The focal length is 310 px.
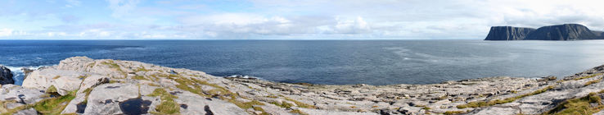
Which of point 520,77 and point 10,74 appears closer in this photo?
point 10,74

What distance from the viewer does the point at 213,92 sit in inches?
1596

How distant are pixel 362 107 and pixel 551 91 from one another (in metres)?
20.4

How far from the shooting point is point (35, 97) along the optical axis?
26566mm

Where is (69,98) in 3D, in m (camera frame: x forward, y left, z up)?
(26.56, 20.89, -3.62)

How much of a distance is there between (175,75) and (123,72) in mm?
7916

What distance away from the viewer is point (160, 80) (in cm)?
4128

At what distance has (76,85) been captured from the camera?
104ft

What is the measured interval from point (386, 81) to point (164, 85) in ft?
193

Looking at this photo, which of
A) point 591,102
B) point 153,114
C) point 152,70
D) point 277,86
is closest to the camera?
point 153,114

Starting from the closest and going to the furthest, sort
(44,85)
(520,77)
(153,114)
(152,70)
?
(153,114) → (44,85) → (152,70) → (520,77)

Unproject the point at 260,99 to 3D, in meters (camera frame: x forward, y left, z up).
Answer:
(41.85, 5.83, -5.77)

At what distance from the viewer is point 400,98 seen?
52.8 metres

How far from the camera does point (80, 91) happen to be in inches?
1046

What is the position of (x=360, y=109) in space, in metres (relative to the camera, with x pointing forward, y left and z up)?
(39.47, -7.20, -6.61)

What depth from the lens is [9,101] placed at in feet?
77.8

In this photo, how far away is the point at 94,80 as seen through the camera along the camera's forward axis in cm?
2970

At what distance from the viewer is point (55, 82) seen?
3250 cm

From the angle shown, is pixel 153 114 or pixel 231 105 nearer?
pixel 153 114

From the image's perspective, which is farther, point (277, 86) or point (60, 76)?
point (277, 86)

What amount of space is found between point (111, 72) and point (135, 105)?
2884 cm

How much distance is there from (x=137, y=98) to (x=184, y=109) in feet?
17.4

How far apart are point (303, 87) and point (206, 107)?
1822 inches
